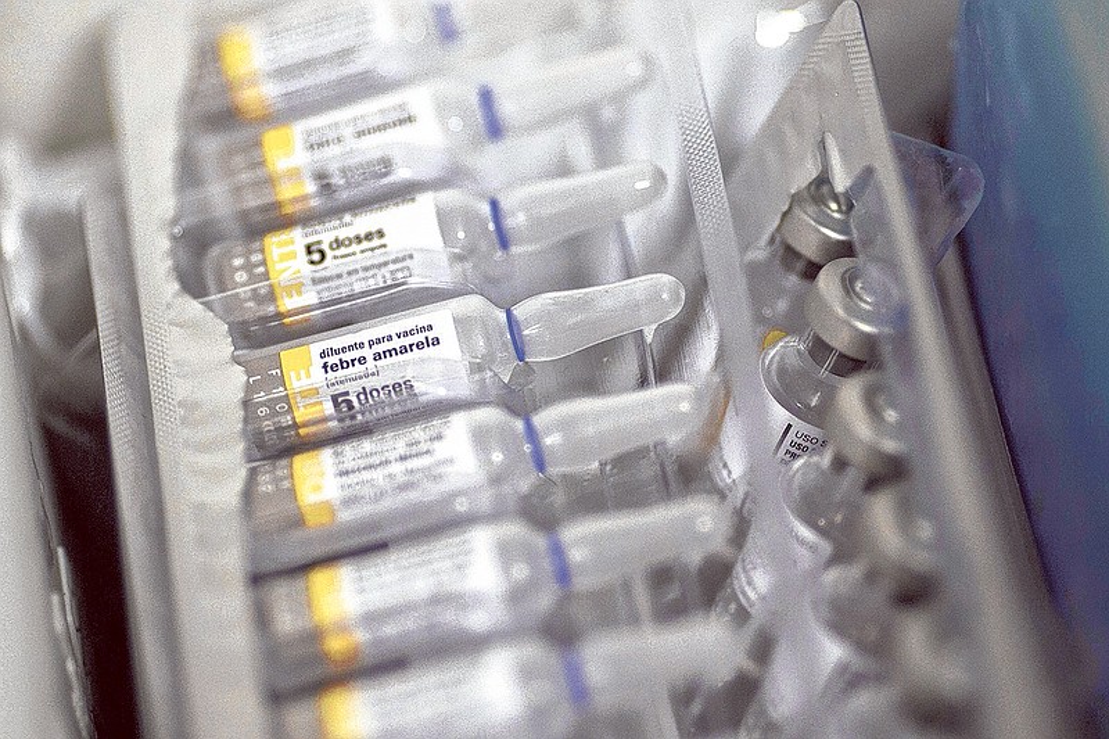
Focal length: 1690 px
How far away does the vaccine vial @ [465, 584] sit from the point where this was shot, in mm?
That's 218 millimetres.
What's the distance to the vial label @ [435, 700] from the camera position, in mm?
Approximately 212 millimetres.
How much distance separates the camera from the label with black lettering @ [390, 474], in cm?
About 22.7 centimetres.
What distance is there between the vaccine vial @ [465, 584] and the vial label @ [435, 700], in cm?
Approximately 1.6 centimetres.
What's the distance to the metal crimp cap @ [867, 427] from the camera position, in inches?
The depth is 8.6 inches.
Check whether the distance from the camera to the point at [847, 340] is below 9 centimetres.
No.
